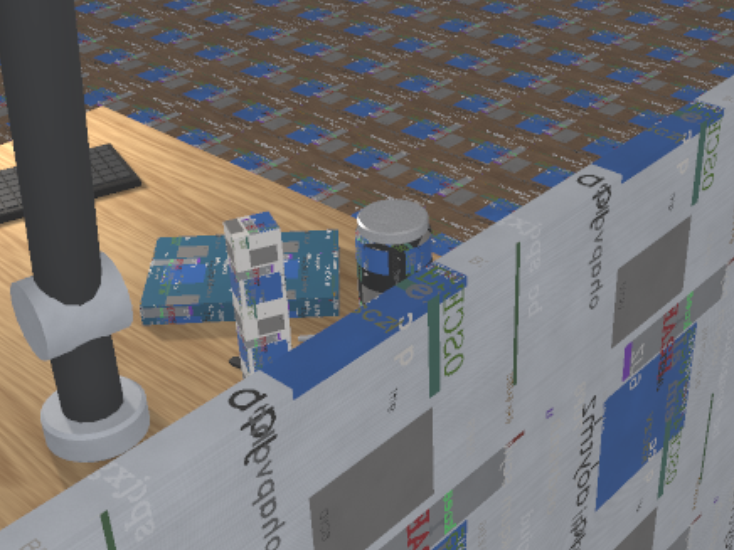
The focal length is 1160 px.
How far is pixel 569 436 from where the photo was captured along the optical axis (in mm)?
678

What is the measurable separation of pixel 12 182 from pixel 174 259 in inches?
13.37

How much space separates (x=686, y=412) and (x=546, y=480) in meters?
0.177

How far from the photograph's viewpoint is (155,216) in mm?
1539

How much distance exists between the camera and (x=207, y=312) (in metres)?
1.319

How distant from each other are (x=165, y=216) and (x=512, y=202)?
4.506 feet

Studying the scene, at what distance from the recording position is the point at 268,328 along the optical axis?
1146 millimetres

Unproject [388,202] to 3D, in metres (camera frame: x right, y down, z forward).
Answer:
(0.023, -0.079, 1.261)

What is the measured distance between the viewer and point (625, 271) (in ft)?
2.154

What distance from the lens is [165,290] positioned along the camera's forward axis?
1.341m

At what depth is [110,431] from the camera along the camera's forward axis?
1.122 m

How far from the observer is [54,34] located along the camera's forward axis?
882mm

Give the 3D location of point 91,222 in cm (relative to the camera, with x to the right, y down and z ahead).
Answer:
(-23.7, -4.5, 102.0)

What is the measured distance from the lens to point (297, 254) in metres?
1.393

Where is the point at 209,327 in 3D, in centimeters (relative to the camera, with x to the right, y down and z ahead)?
(-17.6, 5.8, 131.9)

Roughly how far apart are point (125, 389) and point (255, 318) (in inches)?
6.08
